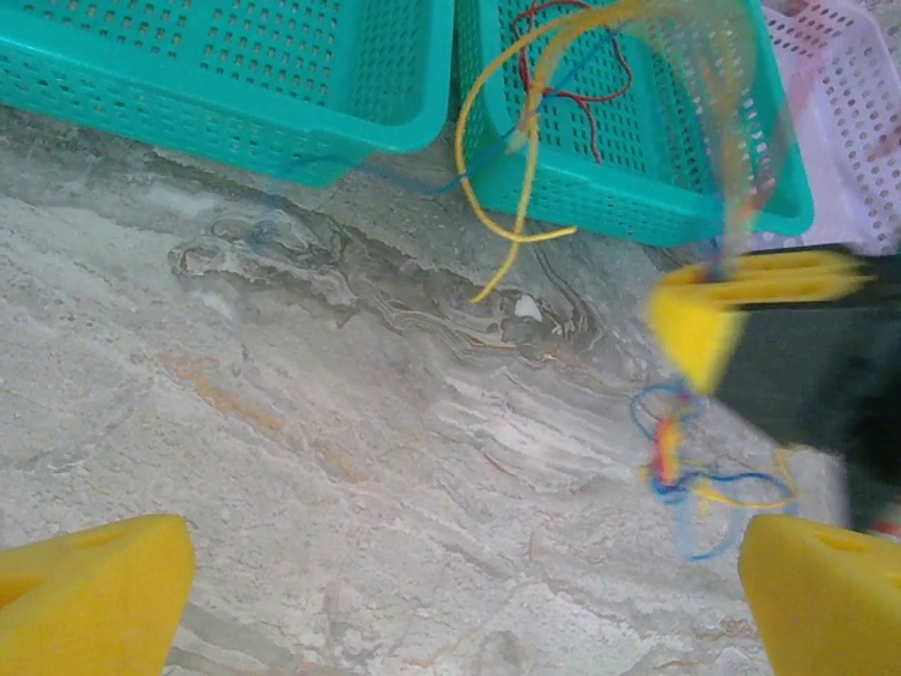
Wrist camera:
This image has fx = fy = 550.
The lateral and vertical move bringing the gripper in line with the teal basket at column 166, row 78 is 119 mm to the left and 72 mm up.
Along where the gripper points, the separation between its tips and the teal basket at column 166, row 78 is 170 mm.
